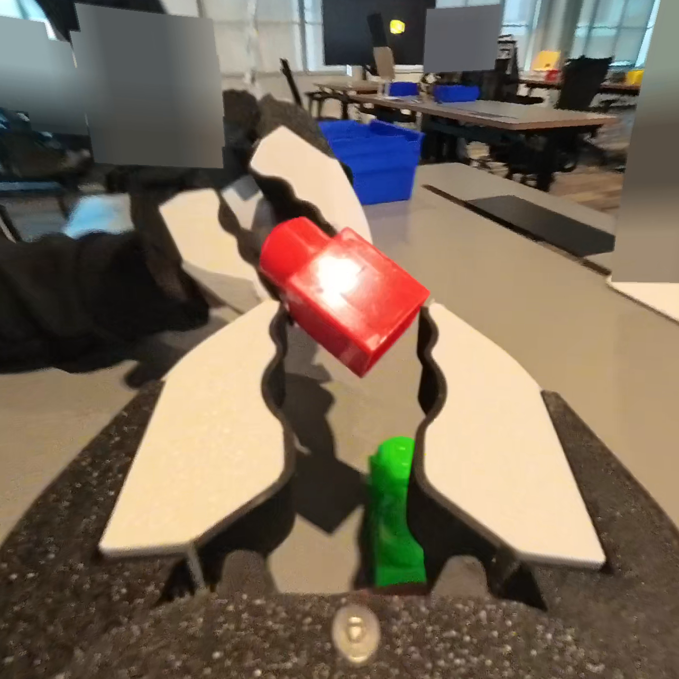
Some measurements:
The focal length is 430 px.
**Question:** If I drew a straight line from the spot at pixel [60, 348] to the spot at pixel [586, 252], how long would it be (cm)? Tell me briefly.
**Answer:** Just about 55.5 cm.

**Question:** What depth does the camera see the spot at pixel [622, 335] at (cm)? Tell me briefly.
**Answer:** 35.8 cm.

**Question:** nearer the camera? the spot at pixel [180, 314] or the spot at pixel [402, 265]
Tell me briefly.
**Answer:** The spot at pixel [180, 314] is nearer the lens.

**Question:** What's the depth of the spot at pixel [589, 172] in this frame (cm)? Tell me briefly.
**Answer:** It's about 416.9 cm away.

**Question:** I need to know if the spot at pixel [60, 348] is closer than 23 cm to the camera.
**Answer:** No

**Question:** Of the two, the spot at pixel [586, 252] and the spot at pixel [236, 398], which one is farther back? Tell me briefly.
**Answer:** The more distant is the spot at pixel [586, 252].

